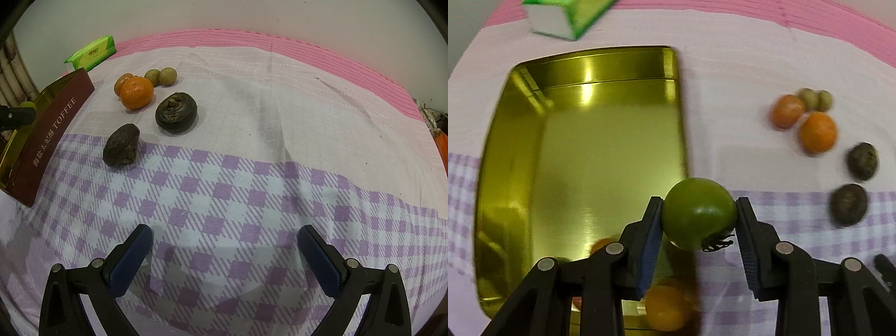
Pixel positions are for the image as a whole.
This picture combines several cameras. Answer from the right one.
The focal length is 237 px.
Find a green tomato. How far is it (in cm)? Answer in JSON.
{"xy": [697, 212], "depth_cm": 10.0}
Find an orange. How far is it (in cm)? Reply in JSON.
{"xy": [665, 308], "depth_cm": 12.7}
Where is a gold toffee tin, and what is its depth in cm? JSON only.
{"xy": [579, 128], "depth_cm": 20.7}
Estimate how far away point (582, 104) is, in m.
0.218
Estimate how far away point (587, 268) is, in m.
0.064
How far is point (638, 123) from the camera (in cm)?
21.7
